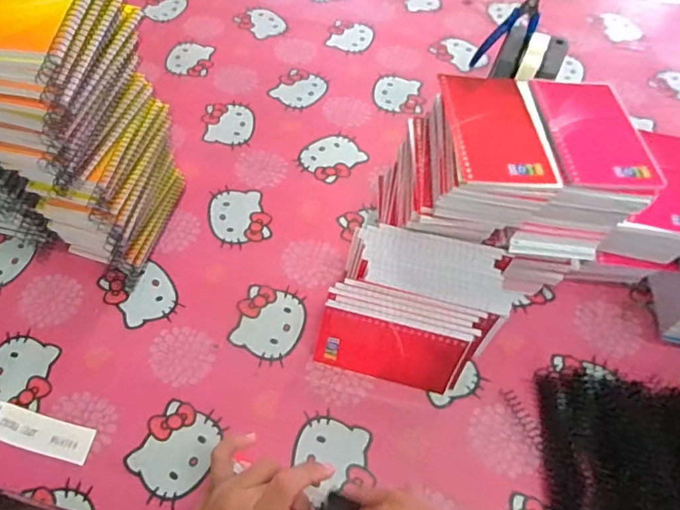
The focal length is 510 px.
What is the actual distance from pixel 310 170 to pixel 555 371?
0.352 metres

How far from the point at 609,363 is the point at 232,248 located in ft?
1.339

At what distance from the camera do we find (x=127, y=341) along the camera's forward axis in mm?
510

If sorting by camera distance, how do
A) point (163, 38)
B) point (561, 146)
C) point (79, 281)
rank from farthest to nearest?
point (163, 38) → point (79, 281) → point (561, 146)

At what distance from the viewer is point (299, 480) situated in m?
0.361

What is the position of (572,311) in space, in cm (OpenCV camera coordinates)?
(24.0, 5.8, 59.2)

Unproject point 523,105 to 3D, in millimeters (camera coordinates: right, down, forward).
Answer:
(165, -139, 503)

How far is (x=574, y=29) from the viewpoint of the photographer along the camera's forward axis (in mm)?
883

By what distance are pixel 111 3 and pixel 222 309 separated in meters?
0.312

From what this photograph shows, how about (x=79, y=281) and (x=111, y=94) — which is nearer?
(x=111, y=94)

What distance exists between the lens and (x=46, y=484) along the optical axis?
1.415 ft

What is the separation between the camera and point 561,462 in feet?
1.653

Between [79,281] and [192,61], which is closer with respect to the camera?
[79,281]

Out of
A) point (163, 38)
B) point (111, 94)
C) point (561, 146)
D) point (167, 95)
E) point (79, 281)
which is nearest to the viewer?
point (111, 94)

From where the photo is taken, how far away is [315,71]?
765 mm

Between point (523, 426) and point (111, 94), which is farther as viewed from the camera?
point (523, 426)

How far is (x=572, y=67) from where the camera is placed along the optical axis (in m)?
0.829

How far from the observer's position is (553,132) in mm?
488

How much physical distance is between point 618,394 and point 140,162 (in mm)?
509

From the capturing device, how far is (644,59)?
2.824ft

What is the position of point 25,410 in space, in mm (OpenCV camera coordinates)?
(-304, 151, 458)

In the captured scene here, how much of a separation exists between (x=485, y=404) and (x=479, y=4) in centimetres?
69.0

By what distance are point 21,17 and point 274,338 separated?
1.199ft
